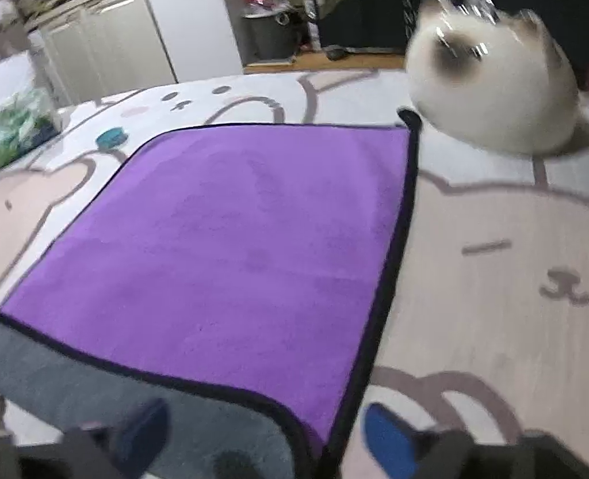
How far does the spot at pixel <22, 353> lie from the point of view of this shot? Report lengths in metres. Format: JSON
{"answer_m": 0.236}
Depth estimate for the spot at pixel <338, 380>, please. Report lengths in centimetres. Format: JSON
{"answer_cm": 20.5}
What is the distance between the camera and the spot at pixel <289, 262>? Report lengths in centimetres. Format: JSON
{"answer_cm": 27.2}
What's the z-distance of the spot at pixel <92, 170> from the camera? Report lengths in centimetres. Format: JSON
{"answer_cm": 44.7}
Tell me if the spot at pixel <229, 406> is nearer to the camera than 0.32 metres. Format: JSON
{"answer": true}
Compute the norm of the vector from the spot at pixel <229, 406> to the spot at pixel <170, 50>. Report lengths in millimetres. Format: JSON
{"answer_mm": 2352}
